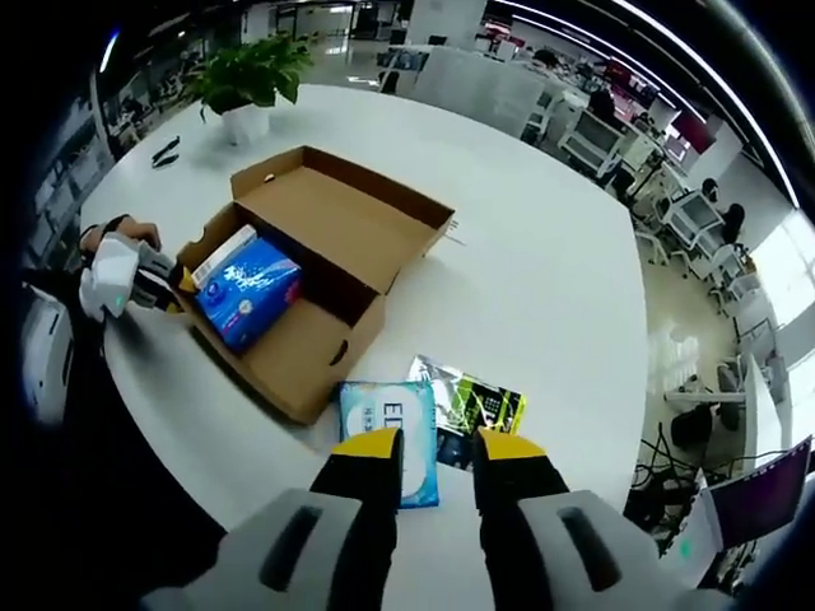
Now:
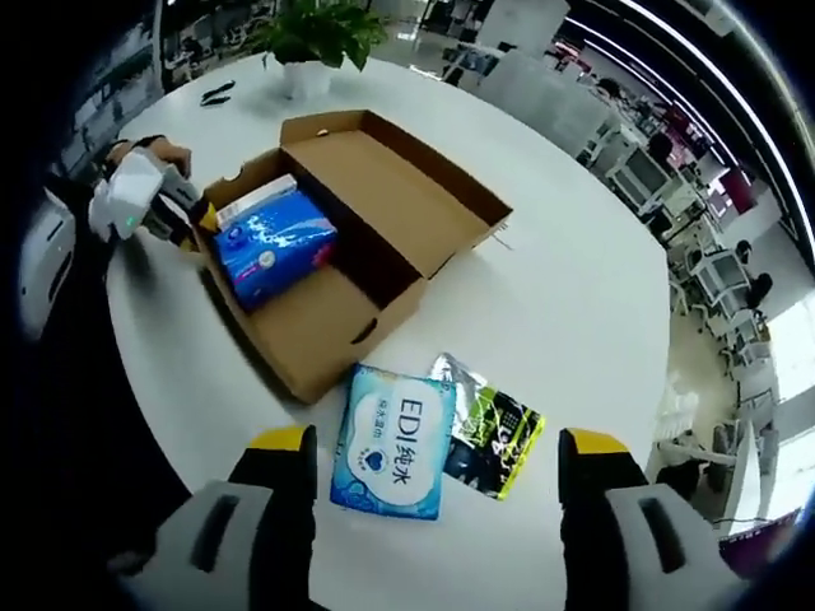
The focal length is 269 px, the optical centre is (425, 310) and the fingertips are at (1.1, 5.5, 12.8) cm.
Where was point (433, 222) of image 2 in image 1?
[382, 240]
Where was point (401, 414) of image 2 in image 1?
[385, 417]
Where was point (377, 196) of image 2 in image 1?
[328, 229]
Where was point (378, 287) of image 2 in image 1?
[347, 309]
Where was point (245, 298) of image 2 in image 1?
[234, 345]
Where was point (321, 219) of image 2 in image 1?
[284, 260]
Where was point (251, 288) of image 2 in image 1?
[237, 335]
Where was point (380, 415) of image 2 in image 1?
[367, 421]
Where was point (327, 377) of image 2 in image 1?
[320, 398]
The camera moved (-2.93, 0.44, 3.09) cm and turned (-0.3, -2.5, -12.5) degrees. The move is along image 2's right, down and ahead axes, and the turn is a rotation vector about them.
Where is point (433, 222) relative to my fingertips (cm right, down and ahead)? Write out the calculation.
In image 1: (382, 240)
Lens distortion: too large to triangulate
Depth by eye: about 29.8 cm
Right of the camera: about 0.9 cm
Down from the camera: about -10.2 cm
From the fingertips = (right, down, depth) - fingertips = (0.9, -10.2, 29.8) - (1.1, 5.5, 12.8) = (-0.2, -15.7, 17.0) cm
Between the fingers? no
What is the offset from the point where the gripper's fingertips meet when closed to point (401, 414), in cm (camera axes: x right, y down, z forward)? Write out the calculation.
In image 1: (385, 417)
Lens distortion: too large to triangulate
Depth by eye: about 21.8 cm
Right of the camera: about -2.1 cm
Down from the camera: about 8.9 cm
From the fingertips = (right, down, depth) - fingertips = (-2.1, 8.9, 21.8) - (1.1, 5.5, 12.8) = (-3.2, 3.4, 9.0) cm
Between the fingers? no
